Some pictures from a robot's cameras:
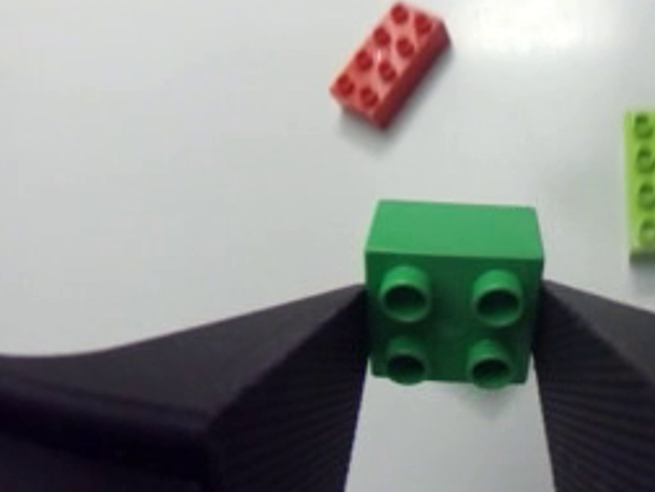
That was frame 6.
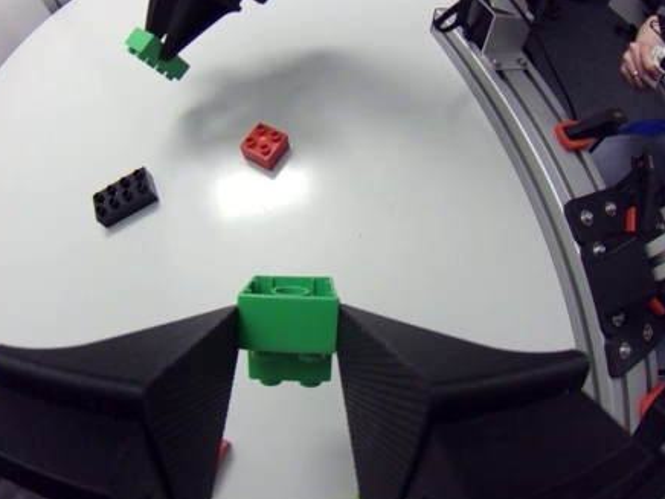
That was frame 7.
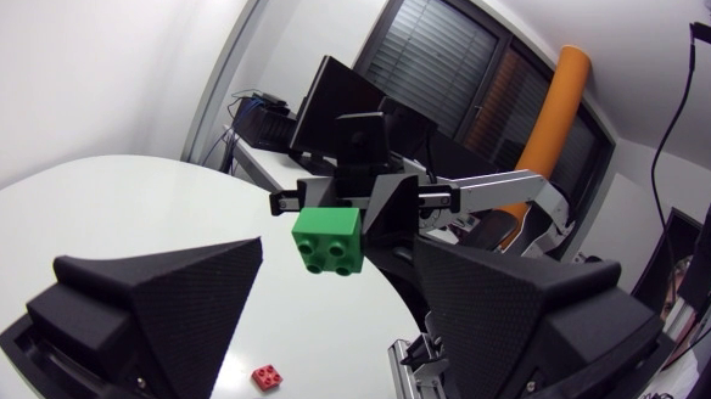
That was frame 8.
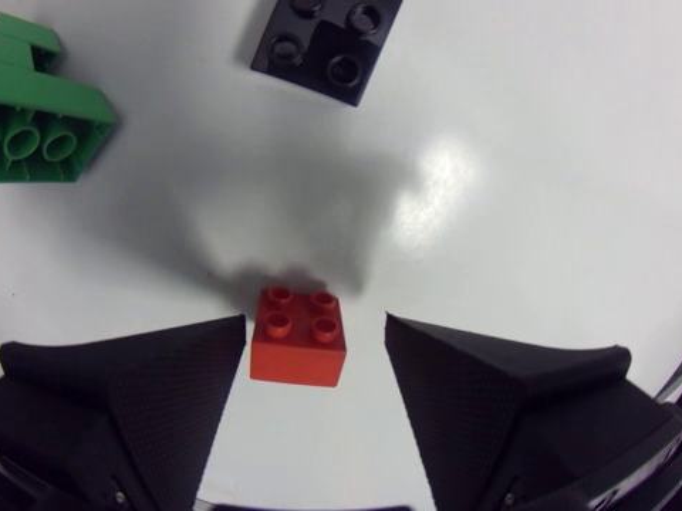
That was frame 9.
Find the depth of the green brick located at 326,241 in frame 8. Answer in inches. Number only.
5.2
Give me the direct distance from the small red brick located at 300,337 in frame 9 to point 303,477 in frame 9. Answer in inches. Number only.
7.3
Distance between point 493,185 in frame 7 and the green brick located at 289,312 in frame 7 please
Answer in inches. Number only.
10.5
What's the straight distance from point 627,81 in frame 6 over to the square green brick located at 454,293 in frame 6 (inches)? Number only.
8.2
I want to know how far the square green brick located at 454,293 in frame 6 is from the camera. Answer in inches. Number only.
4.0
